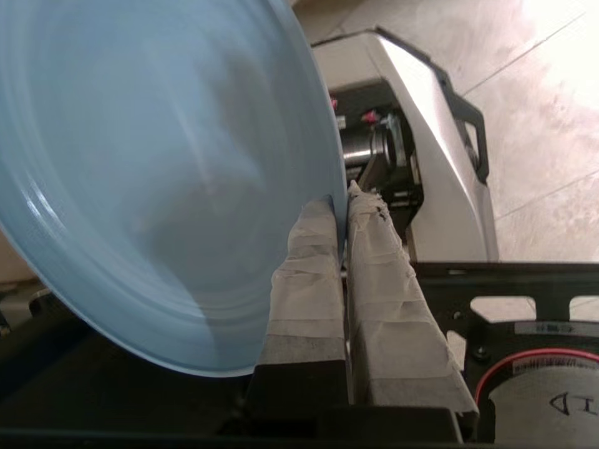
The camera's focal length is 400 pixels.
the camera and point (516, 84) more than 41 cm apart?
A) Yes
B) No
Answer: A)
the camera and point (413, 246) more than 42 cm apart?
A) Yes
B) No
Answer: A)
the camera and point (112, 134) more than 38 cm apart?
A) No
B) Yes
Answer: A)
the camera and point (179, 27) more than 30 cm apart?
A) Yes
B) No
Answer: B)
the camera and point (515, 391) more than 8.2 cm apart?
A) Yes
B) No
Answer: A)
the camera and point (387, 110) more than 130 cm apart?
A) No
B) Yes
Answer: A)
